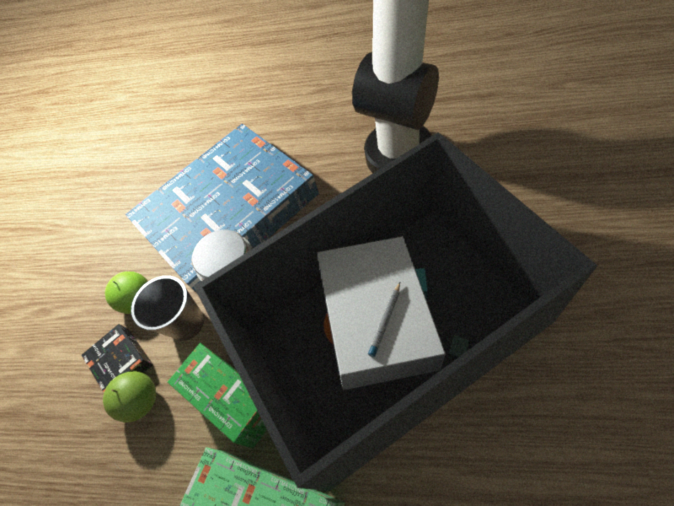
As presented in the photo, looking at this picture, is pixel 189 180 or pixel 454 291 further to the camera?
pixel 189 180

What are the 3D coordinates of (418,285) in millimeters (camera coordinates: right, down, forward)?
(103, 41, 544)

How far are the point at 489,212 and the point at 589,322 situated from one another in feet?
0.690

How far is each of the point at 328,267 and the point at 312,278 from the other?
0.316 ft

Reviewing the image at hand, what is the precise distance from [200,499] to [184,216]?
43.5 centimetres

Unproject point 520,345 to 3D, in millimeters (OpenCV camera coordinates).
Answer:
(245, 123, 575)

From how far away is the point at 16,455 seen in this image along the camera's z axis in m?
0.636

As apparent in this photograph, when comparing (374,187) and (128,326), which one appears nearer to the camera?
(374,187)

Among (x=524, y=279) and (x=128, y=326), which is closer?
(x=524, y=279)

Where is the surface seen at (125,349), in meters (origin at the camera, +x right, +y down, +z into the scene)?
(-0.325, 0.148, 0.659)

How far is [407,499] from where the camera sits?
0.528 meters

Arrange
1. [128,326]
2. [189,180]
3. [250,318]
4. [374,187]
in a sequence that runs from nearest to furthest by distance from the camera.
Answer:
[374,187], [250,318], [128,326], [189,180]

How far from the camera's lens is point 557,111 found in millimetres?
788

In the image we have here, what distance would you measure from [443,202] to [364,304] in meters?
0.242

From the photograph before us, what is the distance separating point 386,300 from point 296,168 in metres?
0.328

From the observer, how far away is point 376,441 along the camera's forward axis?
0.467 meters

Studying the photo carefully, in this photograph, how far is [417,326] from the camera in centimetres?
51.0

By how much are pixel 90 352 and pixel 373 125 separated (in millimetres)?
635

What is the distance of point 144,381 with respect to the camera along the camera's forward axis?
611 millimetres

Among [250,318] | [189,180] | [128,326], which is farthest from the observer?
[189,180]

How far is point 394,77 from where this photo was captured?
615 mm

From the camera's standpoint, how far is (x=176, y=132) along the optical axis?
0.931m

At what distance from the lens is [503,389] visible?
0.572 metres
